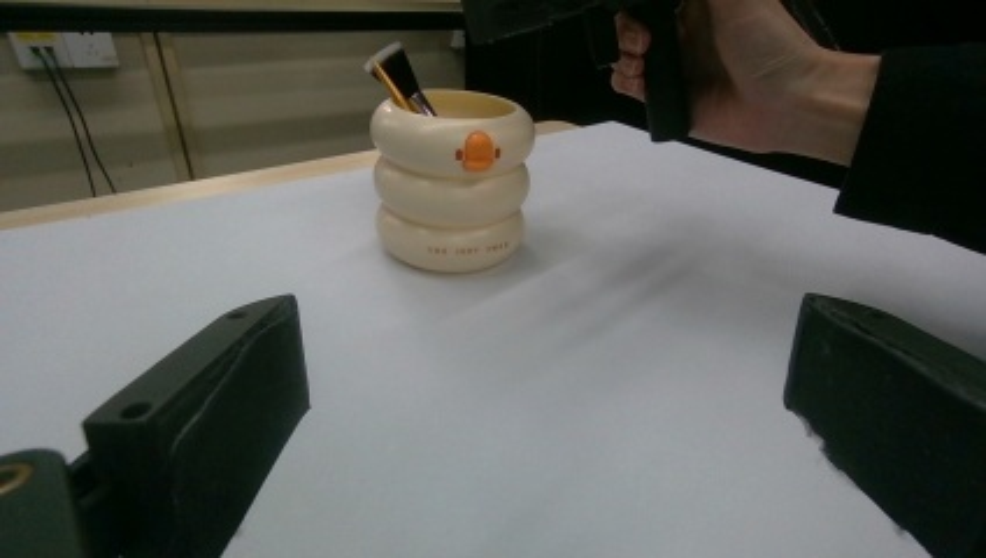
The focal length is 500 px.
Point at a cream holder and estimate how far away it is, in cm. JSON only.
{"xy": [449, 170], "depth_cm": 28.5}
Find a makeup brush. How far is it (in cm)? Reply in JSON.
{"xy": [389, 63], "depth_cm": 30.3}
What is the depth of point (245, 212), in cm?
38.2
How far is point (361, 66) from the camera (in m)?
1.585
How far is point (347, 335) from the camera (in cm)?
26.6
